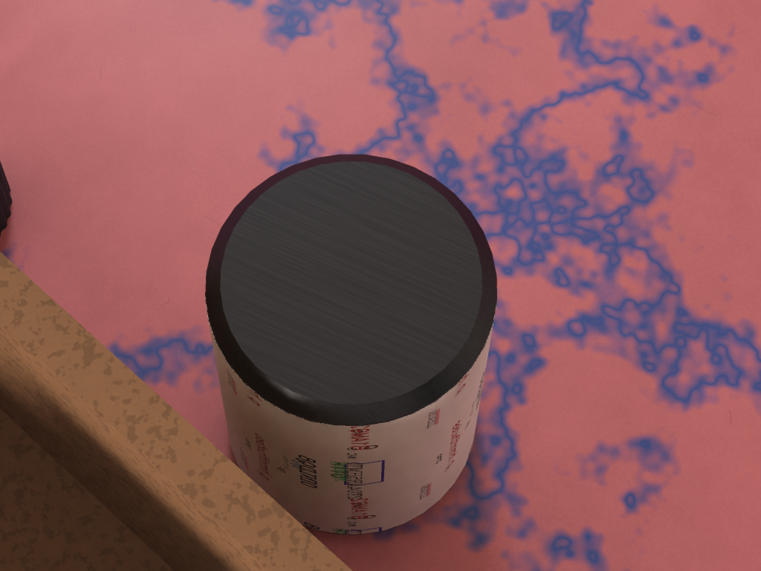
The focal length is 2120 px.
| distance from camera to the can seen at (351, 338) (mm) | 526 |
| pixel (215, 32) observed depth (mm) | 682 |
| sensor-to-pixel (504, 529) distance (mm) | 621 |
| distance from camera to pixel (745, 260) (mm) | 654 |
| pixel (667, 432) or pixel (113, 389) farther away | pixel (667, 432) |
